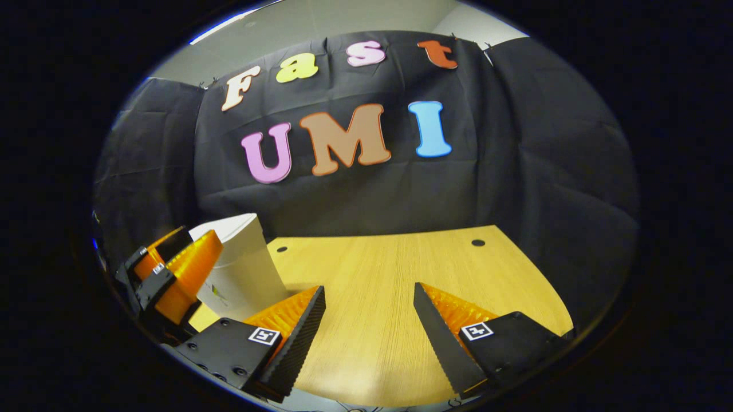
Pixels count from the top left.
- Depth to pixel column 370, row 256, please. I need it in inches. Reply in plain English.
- Pixel column 370, row 256 sits about 25.8 in away.
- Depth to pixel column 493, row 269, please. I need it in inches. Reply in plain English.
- Pixel column 493, row 269 sits about 17.5 in away.
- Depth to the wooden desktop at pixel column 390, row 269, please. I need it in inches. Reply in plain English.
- The wooden desktop at pixel column 390, row 269 sits about 21.9 in away.
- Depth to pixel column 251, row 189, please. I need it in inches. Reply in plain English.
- Pixel column 251, row 189 sits about 33.2 in away.
